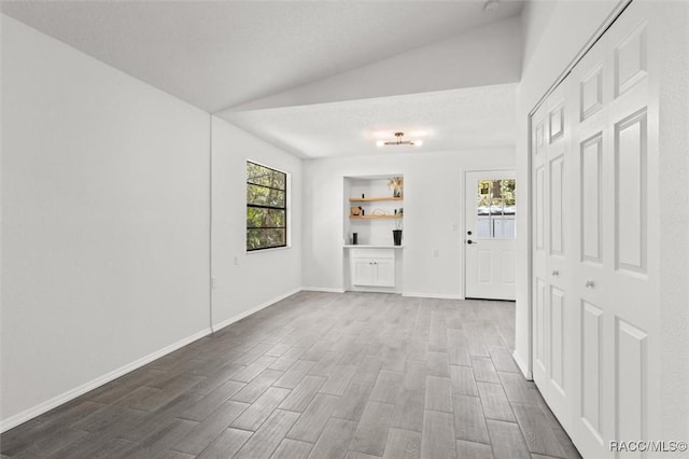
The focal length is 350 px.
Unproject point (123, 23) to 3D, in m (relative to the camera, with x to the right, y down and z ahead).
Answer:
(-1.49, -1.39, 2.37)

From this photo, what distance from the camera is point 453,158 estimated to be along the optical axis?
5770 millimetres

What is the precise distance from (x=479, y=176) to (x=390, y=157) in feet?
4.90

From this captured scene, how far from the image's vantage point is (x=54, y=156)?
2.37 m

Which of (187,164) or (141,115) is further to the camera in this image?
(187,164)

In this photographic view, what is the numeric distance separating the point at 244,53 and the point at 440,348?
3.22m

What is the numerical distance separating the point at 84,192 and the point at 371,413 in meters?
2.55

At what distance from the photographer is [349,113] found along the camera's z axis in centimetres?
389

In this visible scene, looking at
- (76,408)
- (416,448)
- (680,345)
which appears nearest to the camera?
(680,345)

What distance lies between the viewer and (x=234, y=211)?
4.44 meters

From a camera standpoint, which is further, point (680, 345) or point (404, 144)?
point (404, 144)

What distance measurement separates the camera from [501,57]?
3.04 m

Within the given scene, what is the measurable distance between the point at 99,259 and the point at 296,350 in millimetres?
1824

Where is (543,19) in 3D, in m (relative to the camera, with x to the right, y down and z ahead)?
(1.29, -1.36, 2.29)

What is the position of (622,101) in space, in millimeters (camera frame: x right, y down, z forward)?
(1083, -496, 1370)

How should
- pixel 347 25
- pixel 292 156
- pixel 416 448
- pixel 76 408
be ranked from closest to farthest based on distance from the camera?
pixel 416 448, pixel 76 408, pixel 347 25, pixel 292 156

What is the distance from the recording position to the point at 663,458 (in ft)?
3.68

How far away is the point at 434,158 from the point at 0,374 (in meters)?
5.55

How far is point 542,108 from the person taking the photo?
2428mm

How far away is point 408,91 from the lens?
3.29 meters

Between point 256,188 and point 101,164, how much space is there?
250 cm

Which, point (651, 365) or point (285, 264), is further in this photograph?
point (285, 264)

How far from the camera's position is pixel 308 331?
399 cm
